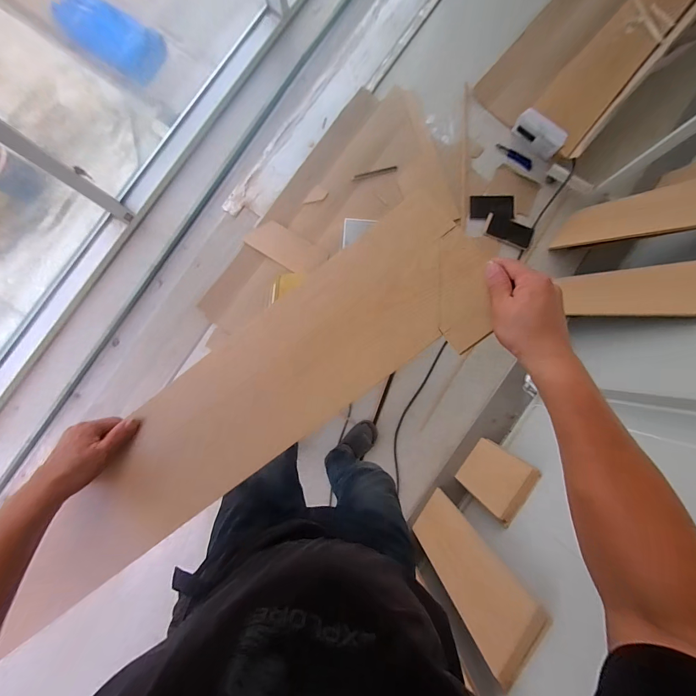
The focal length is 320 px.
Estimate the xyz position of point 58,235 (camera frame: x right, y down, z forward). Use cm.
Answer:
(-139.8, -54.6, 156.1)

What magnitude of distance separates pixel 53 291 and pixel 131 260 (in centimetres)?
38.7

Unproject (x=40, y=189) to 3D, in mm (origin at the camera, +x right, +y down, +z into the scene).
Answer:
(-1440, -744, 1516)

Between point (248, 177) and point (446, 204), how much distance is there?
0.879m

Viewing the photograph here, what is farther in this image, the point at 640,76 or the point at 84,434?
the point at 640,76

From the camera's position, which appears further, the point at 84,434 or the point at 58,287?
the point at 58,287

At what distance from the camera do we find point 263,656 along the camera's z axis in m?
0.241

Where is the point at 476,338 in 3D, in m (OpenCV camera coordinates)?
(0.154, -0.011, 0.386)

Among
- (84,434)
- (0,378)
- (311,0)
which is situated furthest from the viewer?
(311,0)

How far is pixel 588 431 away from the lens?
1.009 ft

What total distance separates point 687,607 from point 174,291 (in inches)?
62.28

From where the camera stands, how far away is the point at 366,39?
4.713 feet

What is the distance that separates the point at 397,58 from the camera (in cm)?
148.0

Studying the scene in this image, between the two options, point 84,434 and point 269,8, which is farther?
point 269,8

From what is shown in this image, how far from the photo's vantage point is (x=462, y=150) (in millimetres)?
1421

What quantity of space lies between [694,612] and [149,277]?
1.692 metres

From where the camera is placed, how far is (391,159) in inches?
56.53

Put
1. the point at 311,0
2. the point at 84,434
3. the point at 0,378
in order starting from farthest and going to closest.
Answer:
the point at 311,0 → the point at 0,378 → the point at 84,434

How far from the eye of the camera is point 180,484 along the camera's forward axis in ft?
1.578

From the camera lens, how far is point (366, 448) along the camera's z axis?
139.2 centimetres

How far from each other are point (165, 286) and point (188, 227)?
0.283 m

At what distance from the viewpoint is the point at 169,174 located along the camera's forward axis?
1.424 meters

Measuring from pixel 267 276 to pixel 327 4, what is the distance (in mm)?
1330
